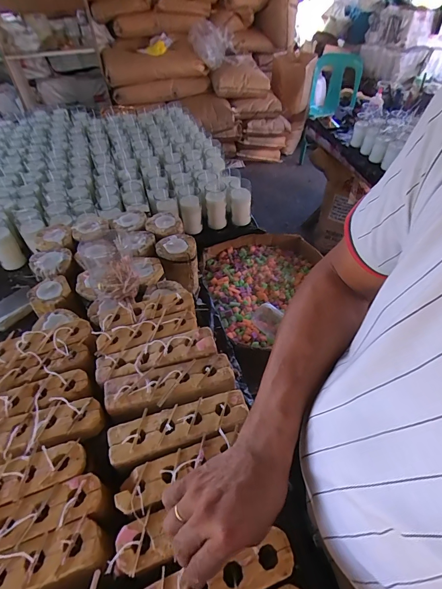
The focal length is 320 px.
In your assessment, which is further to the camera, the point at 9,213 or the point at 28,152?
the point at 28,152

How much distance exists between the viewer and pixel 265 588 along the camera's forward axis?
310 mm

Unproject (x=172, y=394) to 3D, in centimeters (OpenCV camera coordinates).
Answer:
(-6.7, 13.8, 44.1)

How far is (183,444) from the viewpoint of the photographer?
15.93 inches

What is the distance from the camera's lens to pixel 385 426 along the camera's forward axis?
0.248 m

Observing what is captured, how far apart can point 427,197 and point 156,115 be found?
1.380m

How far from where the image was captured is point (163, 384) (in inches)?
17.75

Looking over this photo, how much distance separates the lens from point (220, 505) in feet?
0.934

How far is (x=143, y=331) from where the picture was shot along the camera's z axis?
52.0 cm

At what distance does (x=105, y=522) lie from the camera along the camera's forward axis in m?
0.381

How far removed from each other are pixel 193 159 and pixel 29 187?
20.54 inches

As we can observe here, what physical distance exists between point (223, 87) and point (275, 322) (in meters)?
2.276

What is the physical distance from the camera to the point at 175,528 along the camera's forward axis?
30.6 cm

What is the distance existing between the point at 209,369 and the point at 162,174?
76.7 cm

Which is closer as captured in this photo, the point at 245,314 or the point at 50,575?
the point at 50,575

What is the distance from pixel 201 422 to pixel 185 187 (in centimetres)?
73.9

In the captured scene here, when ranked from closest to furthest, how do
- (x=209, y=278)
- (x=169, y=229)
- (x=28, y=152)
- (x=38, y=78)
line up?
(x=169, y=229), (x=209, y=278), (x=28, y=152), (x=38, y=78)

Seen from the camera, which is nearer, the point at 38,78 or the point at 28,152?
the point at 28,152

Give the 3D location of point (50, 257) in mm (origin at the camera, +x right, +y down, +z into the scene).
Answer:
(-374, -81, 701)

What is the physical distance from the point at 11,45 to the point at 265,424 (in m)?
2.424

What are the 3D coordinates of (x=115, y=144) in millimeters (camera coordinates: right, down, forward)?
(-388, -553, 1174)

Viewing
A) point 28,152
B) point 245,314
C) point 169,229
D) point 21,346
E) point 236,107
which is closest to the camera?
point 21,346

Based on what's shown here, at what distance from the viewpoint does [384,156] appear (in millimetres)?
1331
